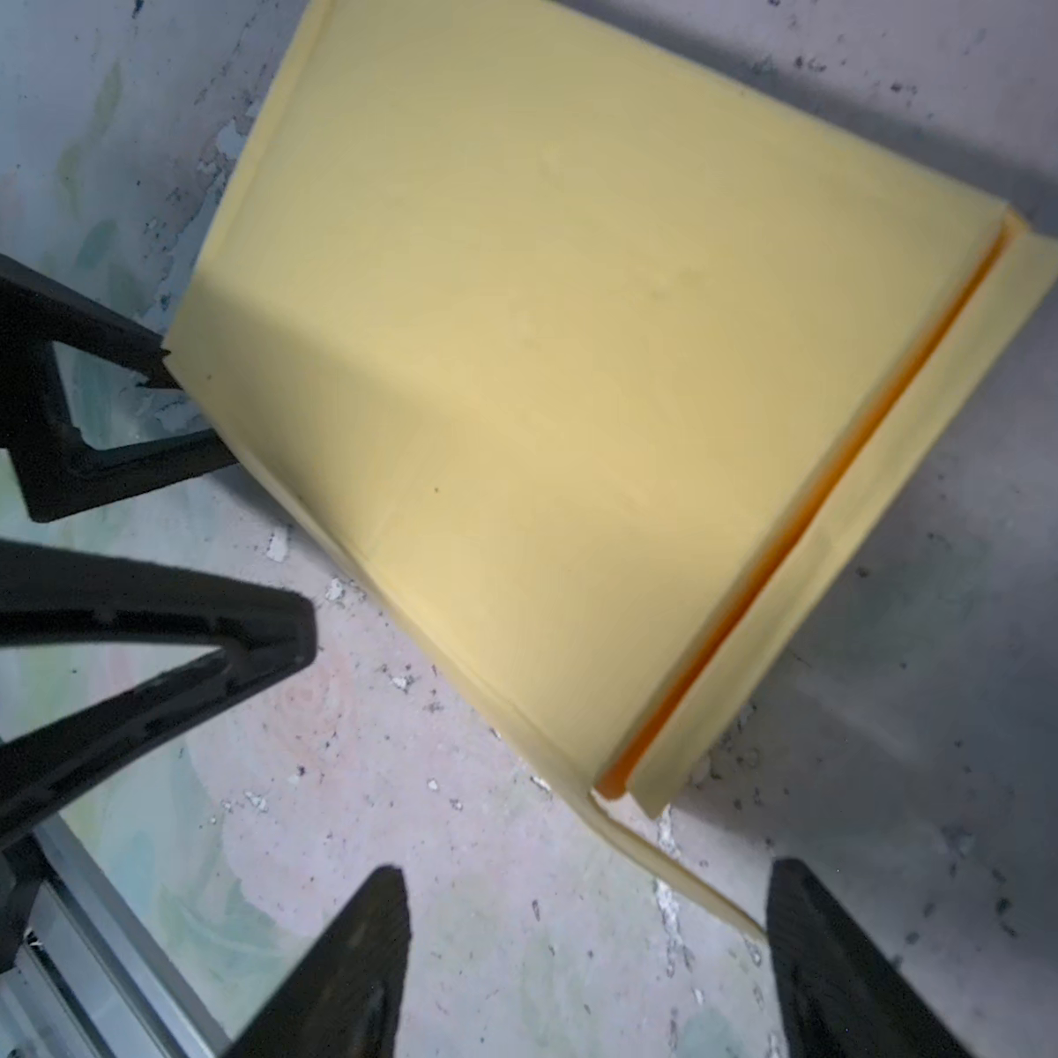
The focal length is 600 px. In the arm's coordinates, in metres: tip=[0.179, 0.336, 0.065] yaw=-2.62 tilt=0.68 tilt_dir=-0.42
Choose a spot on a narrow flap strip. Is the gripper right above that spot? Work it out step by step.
Narrow flap strip: at (857, 494)
Spot straight below the gripper: (667, 794)
Error right in the picture ≈ 0.044 m
Error up in the picture ≈ 0.058 m
Picture right, in the arm's axes = (cos(yaw), sin(yaw)) = (cos(-2.62), sin(-2.62)) = (-0.867, -0.498)
Picture up, in the arm's axes = (-sin(yaw), cos(yaw)) = (0.498, -0.867)
Move = error right × picture right + error up × picture up = 0.044 × (-0.867, -0.498) + 0.058 × (0.498, -0.867) = (-0.009, -0.072) m
Target = tip + move = (0.179, 0.336) + (-0.009, -0.072) = (0.170, 0.264) m
Length of the move = √((-0.009)² + (-0.072)²) = 0.073 m
Lined up (within 0.02 m)? 0.073 ≥ 0.02, so no
